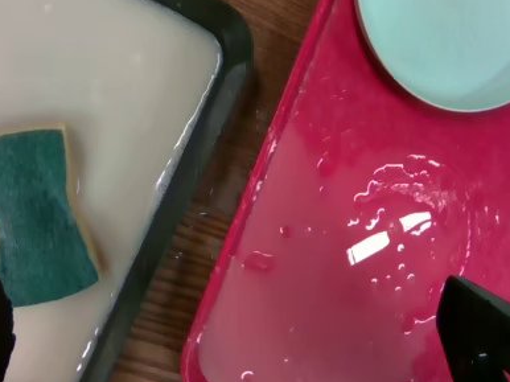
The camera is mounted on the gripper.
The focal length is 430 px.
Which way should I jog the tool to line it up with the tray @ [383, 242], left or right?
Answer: Hmm, right.
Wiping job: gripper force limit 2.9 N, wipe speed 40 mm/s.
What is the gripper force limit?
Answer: 2.9 N
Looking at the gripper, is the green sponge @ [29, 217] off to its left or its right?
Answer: My answer: left.
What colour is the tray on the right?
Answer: Pinkish red
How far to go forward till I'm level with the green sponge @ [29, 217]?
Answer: Roughly 12.2 centimeters.
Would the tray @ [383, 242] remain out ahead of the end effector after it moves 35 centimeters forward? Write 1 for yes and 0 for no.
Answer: 0
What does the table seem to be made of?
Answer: Wood
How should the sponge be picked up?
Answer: Grip it gently by its sides and let any liquid drip off before moving it away.
